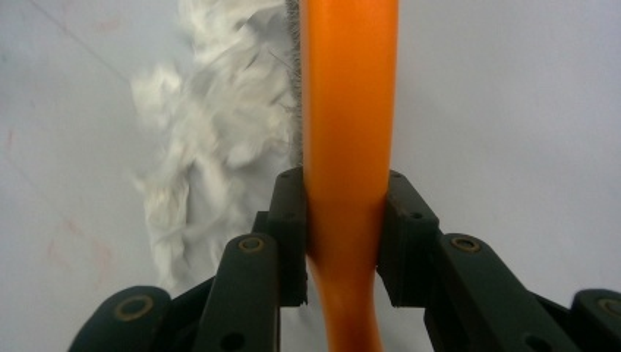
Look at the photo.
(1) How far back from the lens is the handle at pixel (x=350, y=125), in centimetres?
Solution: It's 7.8 cm away.
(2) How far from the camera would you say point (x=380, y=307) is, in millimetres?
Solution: Roughly 150 mm from the viewpoint.
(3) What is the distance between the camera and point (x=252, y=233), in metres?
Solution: It's about 0.076 m away.
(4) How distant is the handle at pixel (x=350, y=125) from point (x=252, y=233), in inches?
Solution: Looks like 1.4 in.
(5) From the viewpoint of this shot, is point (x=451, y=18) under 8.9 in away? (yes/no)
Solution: Yes
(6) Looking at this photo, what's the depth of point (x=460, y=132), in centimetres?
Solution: Somewhere near 14.5 cm.
